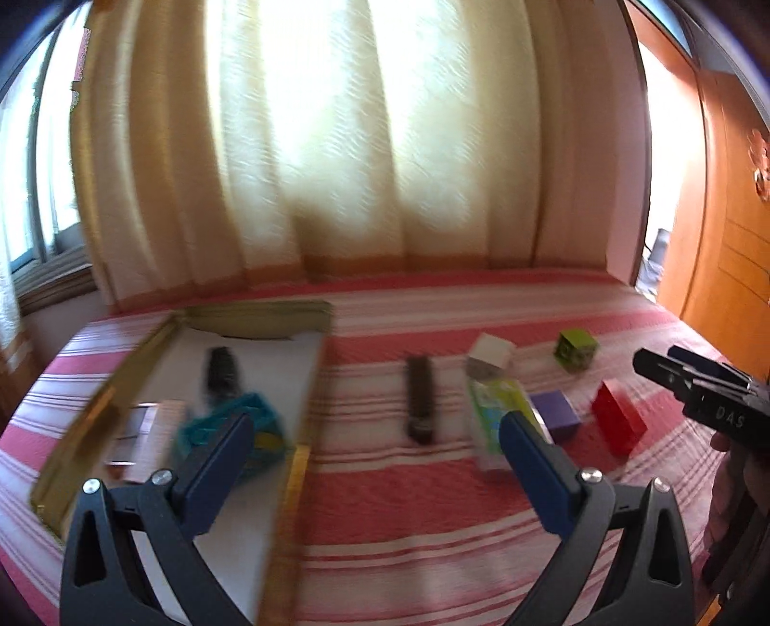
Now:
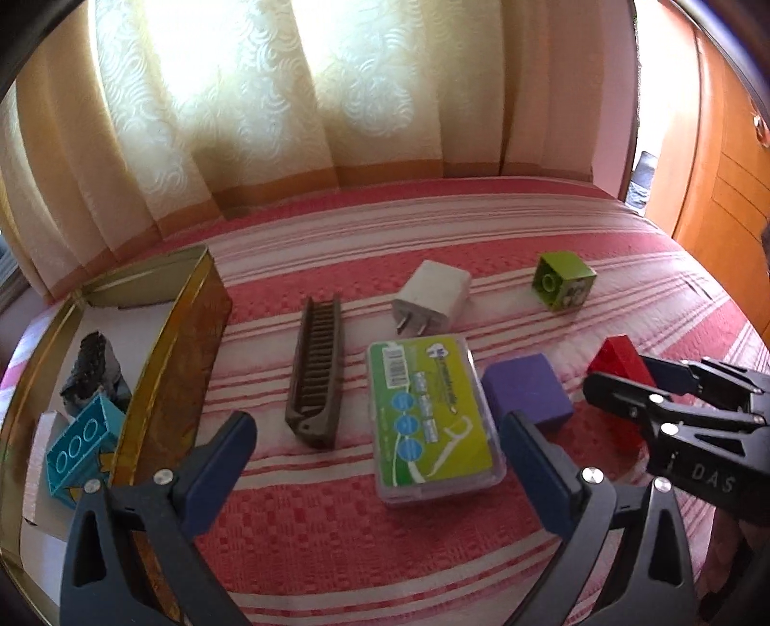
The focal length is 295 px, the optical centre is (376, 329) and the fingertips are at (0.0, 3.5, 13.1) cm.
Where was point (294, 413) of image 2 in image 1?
[414, 418]
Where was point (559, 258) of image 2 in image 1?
[573, 333]
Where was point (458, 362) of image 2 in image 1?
[519, 394]
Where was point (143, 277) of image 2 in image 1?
[262, 315]
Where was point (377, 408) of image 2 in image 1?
[477, 416]
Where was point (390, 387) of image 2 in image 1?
[482, 406]
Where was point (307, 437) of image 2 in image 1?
[420, 435]
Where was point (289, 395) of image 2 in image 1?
[403, 411]
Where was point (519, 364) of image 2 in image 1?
[545, 396]
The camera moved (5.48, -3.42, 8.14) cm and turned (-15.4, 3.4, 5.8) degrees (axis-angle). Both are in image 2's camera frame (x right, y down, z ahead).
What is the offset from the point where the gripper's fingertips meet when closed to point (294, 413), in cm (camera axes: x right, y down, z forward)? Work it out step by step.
Match in image 1: (414, 418)
Lens distortion: small
Without the rotation = (414, 418) rotated by (15.4, -3.4, -5.8) degrees = (400, 333)
Parallax in x = 400 - 294 = 106 px
Pixels from centre = 400 - 376 = 24 px
Depth = (focal length · move right - pixels from centre · move ahead) / parallax = (295 · 5.48 - 24 · 8.14) / 106 = (1616.6 - 195.36) / 106 = 1421.24 / 106 = 13.4 cm
Right of the camera ≈ -4.0 cm
Down from the camera ≈ 4.0 cm
Offset = (right, down, depth) - fingertips = (-4.0, 4.0, 13.4) - (0.0, 3.5, 13.1) = (-4.0, 0.5, 0.3) cm
Would closing now pinch that exact spot? maybe
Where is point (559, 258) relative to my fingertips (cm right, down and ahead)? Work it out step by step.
Match in image 1: (573, 333)
Lens distortion: too large to triangulate
Estimated depth ≈ 18.2 cm
Right of the camera ≈ 13.4 cm
Down from the camera ≈ -5.2 cm
Offset = (right, down, depth) - fingertips = (13.4, -5.2, 18.2) - (0.0, 3.5, 13.1) = (13.4, -8.7, 5.1) cm
Would closing now pinch that exact spot? no
